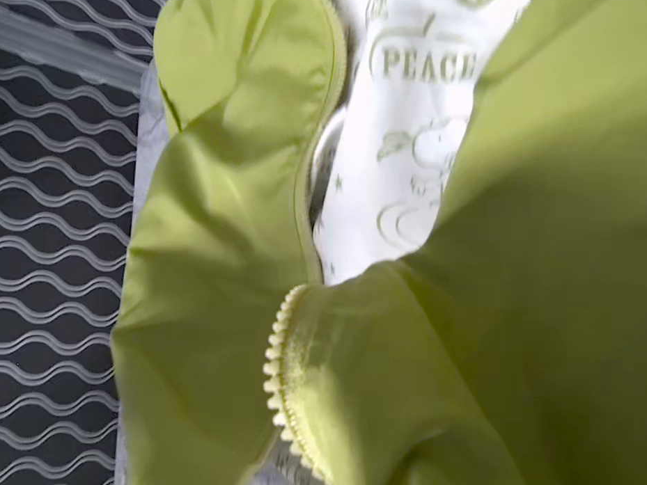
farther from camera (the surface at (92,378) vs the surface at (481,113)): surface at (92,378)
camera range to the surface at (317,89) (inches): 12
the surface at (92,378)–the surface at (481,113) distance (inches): 28
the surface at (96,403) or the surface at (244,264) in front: surface at (244,264)
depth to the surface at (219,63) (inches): 15
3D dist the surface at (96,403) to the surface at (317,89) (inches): 25
